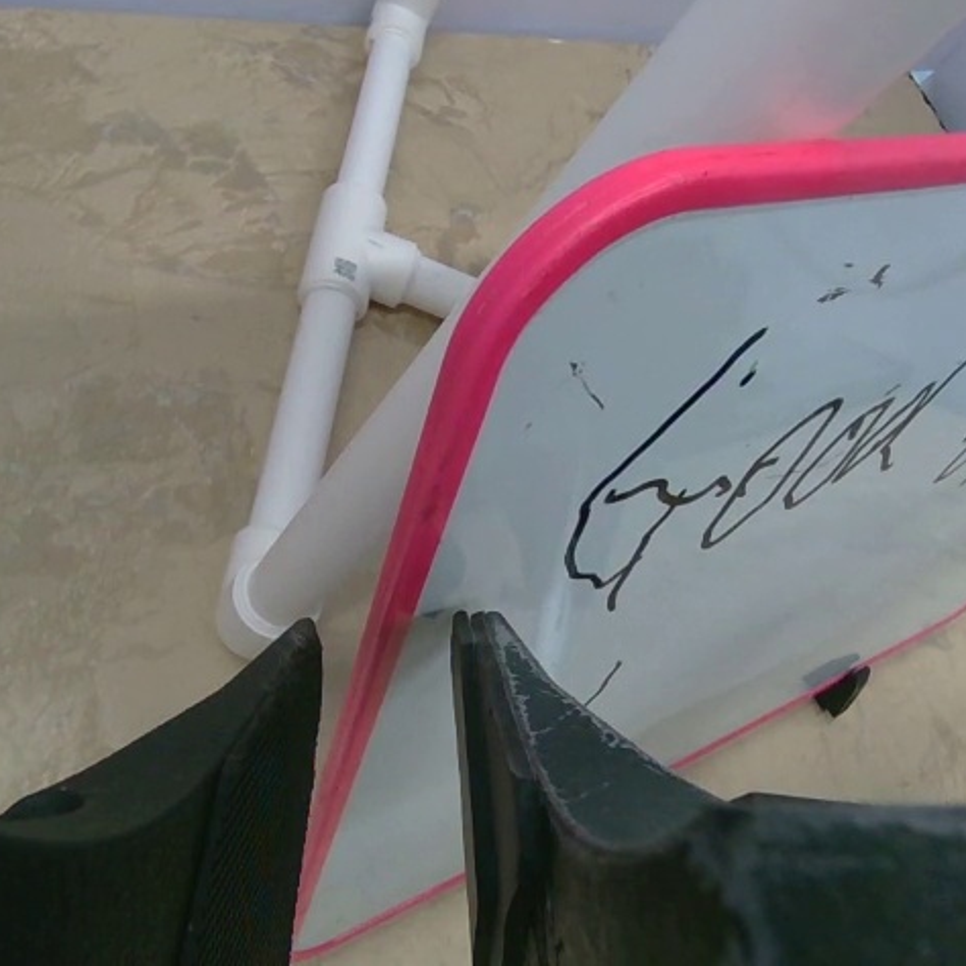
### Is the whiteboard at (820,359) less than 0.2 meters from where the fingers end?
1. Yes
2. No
1

